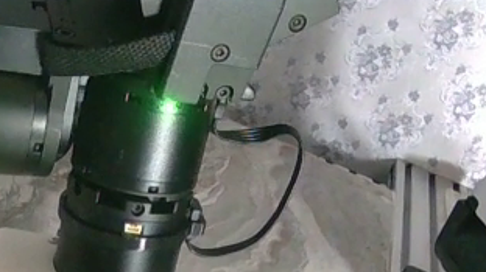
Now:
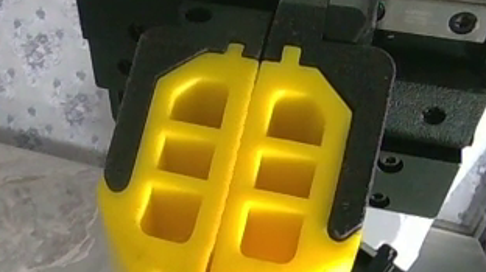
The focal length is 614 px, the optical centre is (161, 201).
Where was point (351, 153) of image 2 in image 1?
moved
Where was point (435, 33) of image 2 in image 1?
out of view
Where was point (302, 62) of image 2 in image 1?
out of view
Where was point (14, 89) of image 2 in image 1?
hidden
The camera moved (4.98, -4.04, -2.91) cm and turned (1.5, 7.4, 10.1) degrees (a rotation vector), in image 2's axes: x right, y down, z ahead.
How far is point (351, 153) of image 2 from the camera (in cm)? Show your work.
Same point in image 1: it moved, so can't triangulate
Depth: about 11.2 cm
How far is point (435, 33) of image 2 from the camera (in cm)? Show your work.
Same point in image 1: out of view, so can't triangulate
Depth: about 14.0 cm
